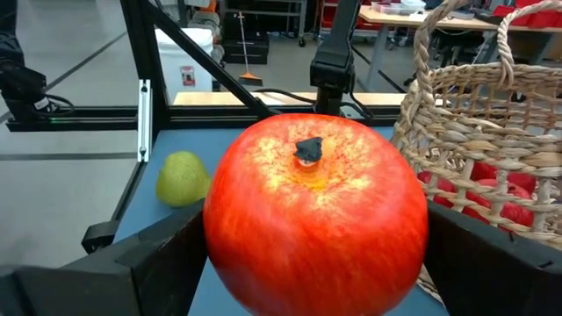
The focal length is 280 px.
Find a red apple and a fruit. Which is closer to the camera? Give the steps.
Red apple: pixel (514, 211), depth: about 22.3 cm
Fruit: pixel (314, 210), depth: about 7.0 cm
Depths: 7.0 < 22.3
Closer to the camera: fruit
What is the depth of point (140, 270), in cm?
6.1
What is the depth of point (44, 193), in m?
1.543
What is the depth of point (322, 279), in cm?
6.8
